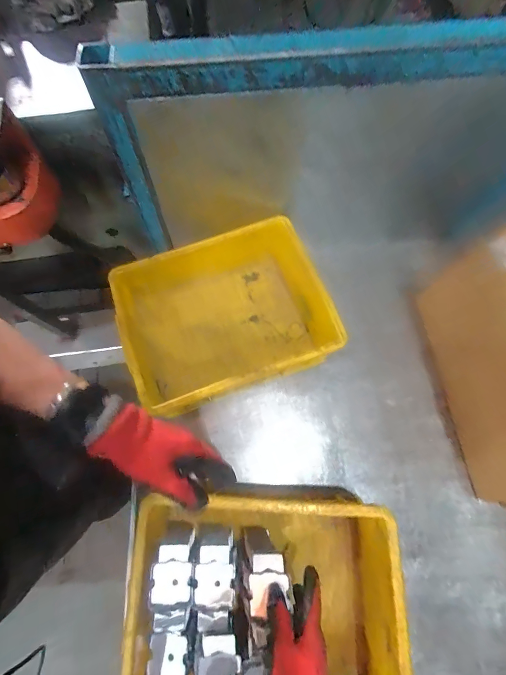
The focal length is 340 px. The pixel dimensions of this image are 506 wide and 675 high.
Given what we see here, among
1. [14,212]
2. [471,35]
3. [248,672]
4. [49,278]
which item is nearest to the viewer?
[471,35]

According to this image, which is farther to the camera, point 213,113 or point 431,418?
point 431,418

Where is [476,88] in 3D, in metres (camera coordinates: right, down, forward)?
(0.274, -0.311, 0.433)

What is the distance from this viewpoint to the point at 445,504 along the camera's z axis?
61.2 centimetres

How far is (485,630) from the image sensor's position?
1.839 ft

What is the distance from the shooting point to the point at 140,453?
1.081 feet

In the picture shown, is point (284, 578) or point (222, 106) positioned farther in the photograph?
point (284, 578)

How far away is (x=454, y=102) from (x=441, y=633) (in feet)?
2.451

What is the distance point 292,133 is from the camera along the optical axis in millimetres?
478

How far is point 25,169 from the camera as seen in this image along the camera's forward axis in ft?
1.588

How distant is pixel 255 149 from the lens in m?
0.505

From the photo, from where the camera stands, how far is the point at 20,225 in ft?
1.702

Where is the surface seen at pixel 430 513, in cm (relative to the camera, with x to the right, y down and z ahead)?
(28.5, 28.3, 60.9)

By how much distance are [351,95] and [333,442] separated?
20.77 inches

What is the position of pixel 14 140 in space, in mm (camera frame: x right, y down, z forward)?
(-351, -290, 456)

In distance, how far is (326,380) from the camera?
2.167 ft

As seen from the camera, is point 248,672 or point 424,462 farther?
point 424,462

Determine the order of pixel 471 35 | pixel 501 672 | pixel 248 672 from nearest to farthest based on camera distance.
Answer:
pixel 471 35 < pixel 248 672 < pixel 501 672

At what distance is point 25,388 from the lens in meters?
0.309

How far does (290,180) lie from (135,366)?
40.7cm

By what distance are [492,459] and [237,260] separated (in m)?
0.524

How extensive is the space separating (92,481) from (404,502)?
0.513m

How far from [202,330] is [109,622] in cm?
106.9
